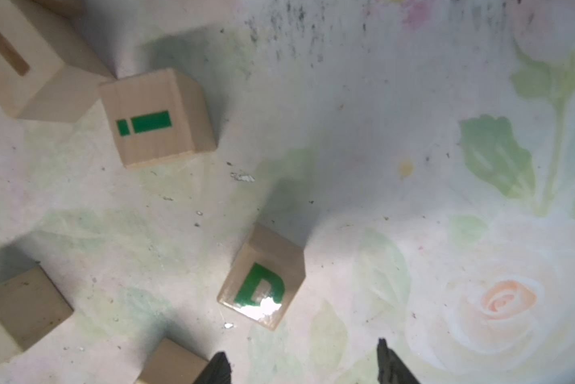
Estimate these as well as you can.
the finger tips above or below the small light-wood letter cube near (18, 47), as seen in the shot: below
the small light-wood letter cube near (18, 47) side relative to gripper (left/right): left
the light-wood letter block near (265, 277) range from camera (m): 0.116
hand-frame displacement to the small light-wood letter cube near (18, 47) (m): left: 0.099, up: 0.091, forward: 0.045
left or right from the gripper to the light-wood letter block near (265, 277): left
